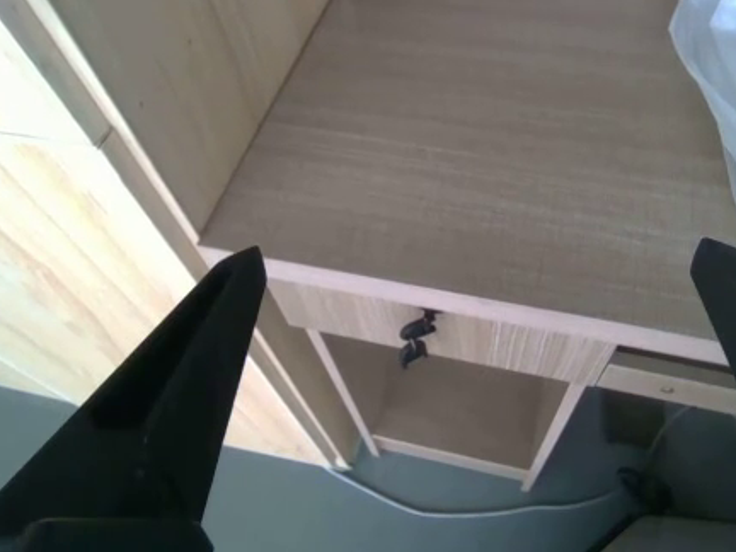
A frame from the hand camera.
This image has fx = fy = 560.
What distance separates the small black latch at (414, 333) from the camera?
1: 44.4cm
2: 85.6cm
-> 1: 44.4cm
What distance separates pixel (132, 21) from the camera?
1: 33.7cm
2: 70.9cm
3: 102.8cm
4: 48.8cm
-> 1: 33.7cm
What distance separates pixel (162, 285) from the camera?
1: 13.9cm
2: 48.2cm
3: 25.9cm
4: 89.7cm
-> 2: 48.2cm
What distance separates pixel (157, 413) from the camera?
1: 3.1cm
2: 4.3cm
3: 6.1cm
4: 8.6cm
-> 4: 8.6cm
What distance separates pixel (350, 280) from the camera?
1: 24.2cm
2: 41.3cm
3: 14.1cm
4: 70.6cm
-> 2: 41.3cm
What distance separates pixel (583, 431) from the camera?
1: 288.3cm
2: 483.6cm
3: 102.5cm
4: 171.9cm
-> 3: 102.5cm
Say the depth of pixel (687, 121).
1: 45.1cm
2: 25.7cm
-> 1: 45.1cm
